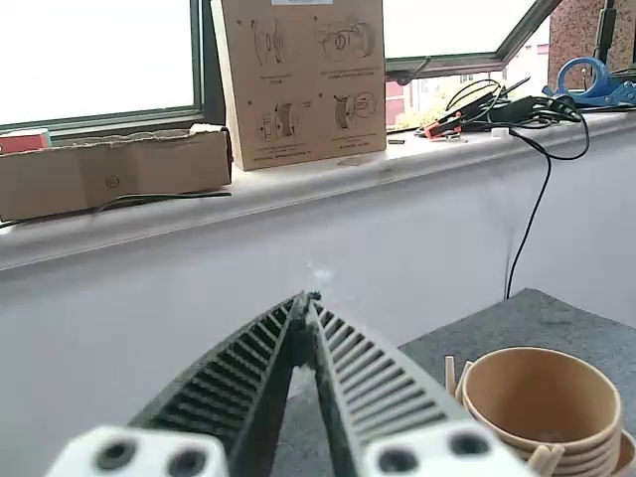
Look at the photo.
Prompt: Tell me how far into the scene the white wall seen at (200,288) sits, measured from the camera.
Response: Around 0.451 m

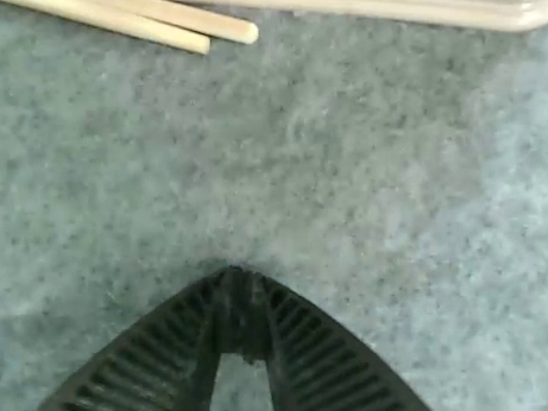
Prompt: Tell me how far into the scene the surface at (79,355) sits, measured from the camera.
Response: Around 0.134 m

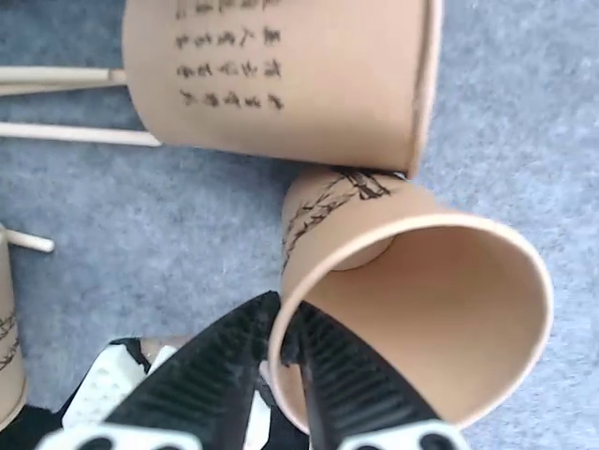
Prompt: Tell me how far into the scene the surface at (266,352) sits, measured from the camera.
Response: Around 0.115 m

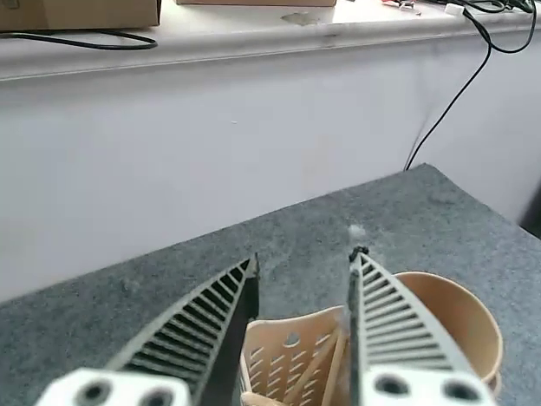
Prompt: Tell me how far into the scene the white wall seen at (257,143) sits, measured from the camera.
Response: Around 0.504 m

